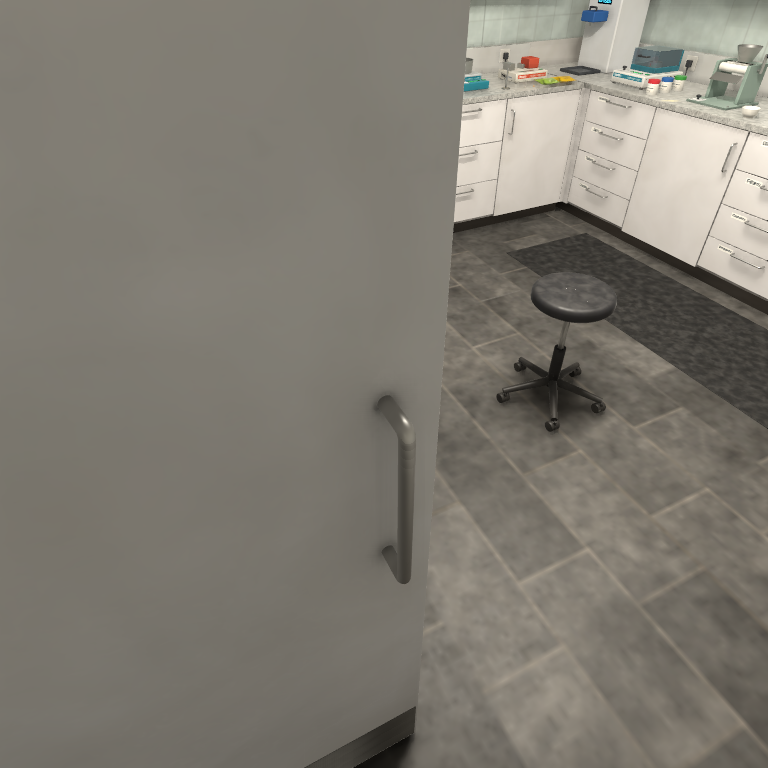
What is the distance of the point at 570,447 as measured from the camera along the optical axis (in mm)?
2201

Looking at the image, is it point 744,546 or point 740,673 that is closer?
point 740,673

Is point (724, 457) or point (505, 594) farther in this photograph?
point (724, 457)

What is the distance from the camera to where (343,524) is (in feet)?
2.329

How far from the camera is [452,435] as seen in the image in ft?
7.426

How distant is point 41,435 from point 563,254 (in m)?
3.565

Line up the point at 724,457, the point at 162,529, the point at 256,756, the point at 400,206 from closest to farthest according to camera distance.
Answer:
the point at 400,206 < the point at 162,529 < the point at 256,756 < the point at 724,457

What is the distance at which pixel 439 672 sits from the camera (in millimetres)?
1529

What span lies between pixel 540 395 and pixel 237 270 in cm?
219.7

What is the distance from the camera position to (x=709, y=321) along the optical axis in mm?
2904

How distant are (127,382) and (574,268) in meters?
3.363

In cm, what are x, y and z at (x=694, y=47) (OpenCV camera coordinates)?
(201.9, -218.8, 342.8)

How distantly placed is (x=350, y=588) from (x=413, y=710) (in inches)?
27.11

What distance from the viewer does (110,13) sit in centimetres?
30.9

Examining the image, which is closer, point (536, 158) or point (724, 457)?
point (724, 457)

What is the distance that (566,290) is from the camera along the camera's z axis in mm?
2090

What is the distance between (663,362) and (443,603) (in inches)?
68.30

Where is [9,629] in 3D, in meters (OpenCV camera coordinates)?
(-0.394, 0.258, 0.555)

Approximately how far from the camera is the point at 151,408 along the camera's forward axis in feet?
1.559

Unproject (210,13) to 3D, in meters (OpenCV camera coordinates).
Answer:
(-0.108, -0.231, 0.329)

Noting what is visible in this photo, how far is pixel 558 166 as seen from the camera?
3807mm

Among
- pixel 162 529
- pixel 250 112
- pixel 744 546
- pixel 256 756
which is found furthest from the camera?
pixel 744 546

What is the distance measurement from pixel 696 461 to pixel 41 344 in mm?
2334
